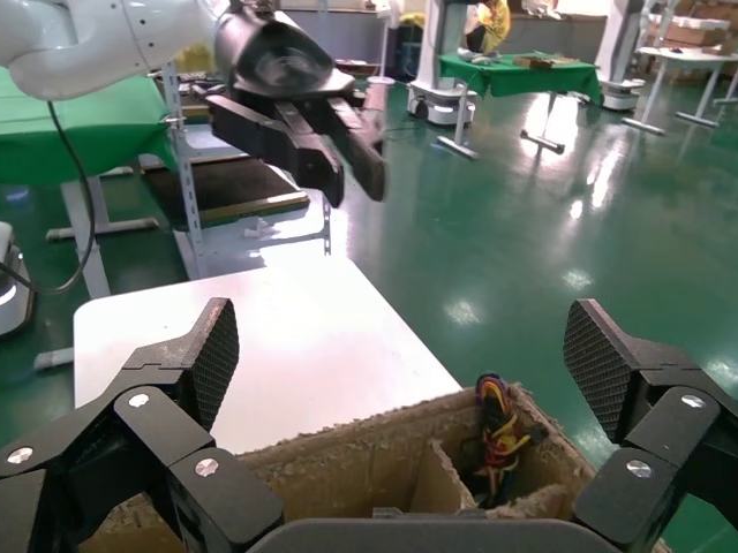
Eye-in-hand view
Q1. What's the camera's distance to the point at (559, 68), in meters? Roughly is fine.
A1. 3.72

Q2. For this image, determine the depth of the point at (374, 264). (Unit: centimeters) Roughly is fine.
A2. 257

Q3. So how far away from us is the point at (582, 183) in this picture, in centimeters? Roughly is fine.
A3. 350

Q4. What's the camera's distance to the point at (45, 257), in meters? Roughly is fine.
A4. 2.31

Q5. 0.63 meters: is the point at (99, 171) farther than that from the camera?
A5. yes

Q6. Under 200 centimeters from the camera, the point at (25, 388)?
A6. yes

